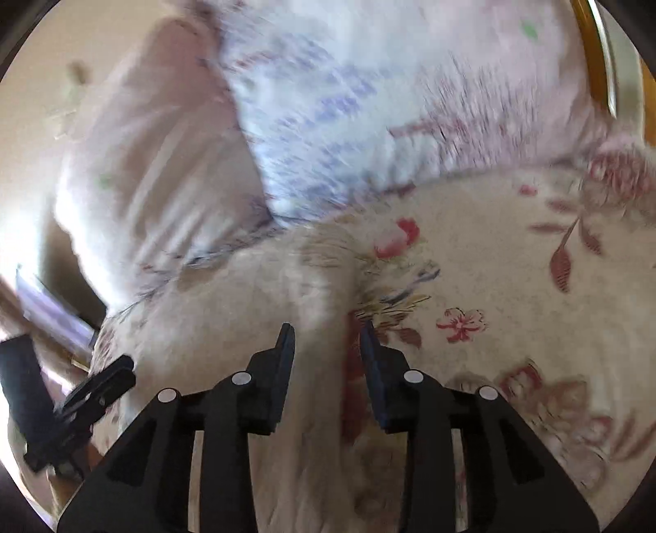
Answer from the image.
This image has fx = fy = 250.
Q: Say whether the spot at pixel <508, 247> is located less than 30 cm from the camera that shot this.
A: yes
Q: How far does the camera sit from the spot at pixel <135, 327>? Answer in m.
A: 0.358
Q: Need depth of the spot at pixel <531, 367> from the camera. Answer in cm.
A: 9.5
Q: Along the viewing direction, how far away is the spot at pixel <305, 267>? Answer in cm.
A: 16.4
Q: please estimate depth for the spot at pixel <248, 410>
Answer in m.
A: 0.066
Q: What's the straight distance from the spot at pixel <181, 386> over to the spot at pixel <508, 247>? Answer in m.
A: 0.257
